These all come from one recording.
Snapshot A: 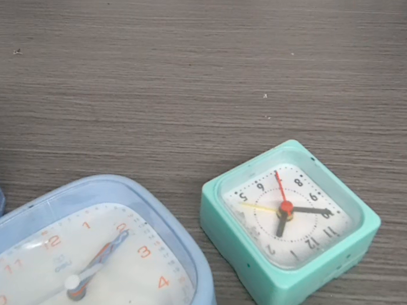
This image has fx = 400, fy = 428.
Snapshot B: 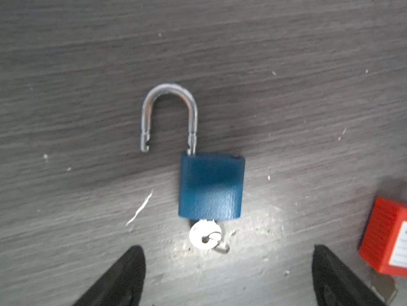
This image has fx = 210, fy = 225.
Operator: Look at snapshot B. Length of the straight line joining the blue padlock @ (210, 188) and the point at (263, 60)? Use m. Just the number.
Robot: 0.078
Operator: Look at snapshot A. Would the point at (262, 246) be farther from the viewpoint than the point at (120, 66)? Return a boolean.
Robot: False
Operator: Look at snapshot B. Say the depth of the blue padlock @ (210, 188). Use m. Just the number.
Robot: 0.124
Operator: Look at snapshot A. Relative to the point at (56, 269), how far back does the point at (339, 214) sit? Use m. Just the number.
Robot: 0.036
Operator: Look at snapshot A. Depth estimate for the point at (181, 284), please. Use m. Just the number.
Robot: 0.139
